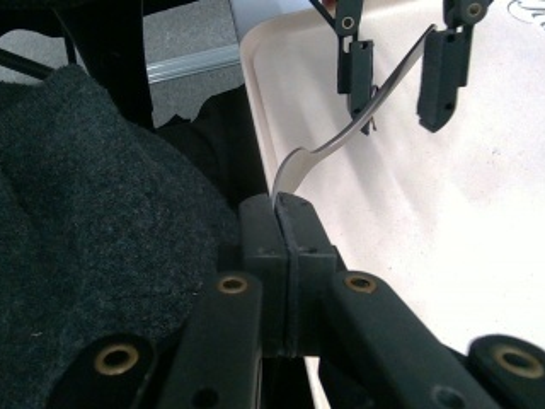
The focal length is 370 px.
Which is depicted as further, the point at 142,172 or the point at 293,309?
the point at 142,172

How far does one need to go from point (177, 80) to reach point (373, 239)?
4.055 ft

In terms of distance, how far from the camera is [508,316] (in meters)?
0.18

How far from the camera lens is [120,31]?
336 mm

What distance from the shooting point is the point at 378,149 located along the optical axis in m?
0.23

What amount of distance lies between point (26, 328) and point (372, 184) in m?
0.19

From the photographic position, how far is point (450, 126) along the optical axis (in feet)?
0.78

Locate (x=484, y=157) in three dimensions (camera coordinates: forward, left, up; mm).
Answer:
(224, -122, 27)

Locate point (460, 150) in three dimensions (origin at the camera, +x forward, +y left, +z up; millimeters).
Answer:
(228, -110, 32)

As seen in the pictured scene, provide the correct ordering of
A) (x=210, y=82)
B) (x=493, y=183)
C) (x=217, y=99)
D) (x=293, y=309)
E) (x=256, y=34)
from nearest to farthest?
(x=293, y=309)
(x=493, y=183)
(x=256, y=34)
(x=217, y=99)
(x=210, y=82)

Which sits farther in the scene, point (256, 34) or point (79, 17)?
point (79, 17)

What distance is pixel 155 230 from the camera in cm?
19.9

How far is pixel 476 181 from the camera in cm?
21.7

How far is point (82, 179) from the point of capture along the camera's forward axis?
0.652 feet

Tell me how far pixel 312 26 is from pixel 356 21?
0.14m

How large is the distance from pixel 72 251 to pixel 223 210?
103 mm

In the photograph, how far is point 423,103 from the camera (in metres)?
0.17

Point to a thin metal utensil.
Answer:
(355, 128)
